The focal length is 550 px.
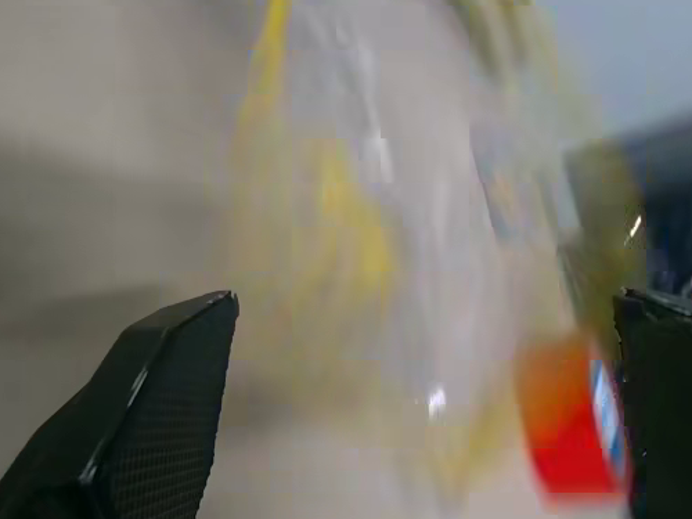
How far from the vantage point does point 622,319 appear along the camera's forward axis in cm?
9.6

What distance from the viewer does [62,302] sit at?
4.32 inches

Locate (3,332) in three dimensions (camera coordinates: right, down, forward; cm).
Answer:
(-6.1, 1.3, 9.9)

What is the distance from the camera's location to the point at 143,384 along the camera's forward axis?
0.221 feet

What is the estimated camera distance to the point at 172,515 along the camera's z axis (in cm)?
7.4

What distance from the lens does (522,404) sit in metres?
0.35

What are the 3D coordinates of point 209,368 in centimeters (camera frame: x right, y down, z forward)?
(-2.2, 1.8, 8.9)

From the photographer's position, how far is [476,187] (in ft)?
1.26

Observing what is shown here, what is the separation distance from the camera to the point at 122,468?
62 millimetres

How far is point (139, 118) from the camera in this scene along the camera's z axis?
14.0cm

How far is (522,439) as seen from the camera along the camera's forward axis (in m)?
0.33

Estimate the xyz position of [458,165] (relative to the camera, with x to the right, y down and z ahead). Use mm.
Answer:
(77, -64, 367)

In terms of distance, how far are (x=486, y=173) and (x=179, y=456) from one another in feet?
1.22

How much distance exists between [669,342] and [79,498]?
0.261ft
